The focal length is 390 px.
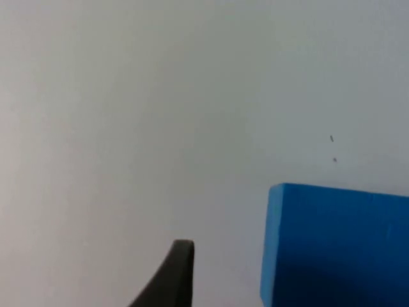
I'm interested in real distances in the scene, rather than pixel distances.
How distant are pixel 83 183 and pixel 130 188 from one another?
25 mm

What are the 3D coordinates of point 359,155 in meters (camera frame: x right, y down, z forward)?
(0.077, -0.005, 0.194)

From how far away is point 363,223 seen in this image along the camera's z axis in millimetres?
140

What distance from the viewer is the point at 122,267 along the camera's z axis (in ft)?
0.648

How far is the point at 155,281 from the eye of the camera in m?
0.089

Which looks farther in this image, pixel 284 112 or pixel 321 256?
pixel 284 112

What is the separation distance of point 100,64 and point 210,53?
0.061 metres

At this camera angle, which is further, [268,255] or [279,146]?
[279,146]

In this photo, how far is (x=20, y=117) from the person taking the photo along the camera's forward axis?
214 millimetres

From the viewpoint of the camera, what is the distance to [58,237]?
203 mm

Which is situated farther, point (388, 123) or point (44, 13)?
point (44, 13)

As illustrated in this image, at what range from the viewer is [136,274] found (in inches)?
7.73

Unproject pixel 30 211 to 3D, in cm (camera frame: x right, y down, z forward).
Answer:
(-9.1, 2.5, 20.6)

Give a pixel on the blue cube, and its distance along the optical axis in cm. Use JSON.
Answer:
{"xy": [339, 246], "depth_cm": 13.9}

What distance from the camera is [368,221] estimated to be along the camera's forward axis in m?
0.140

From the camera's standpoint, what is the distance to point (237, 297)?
7.50 inches

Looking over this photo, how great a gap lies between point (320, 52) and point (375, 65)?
1.12 inches

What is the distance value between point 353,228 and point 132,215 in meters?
0.109
